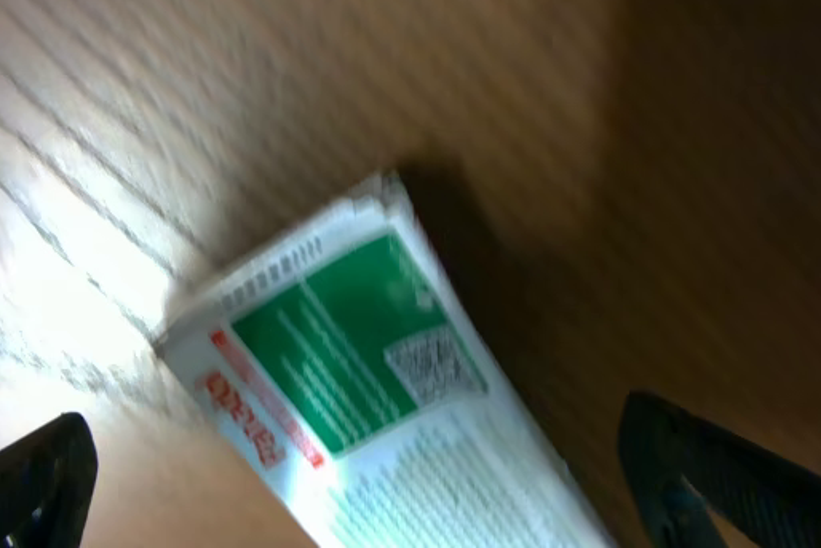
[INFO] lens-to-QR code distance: 89 millimetres
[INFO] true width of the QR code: 12 millimetres
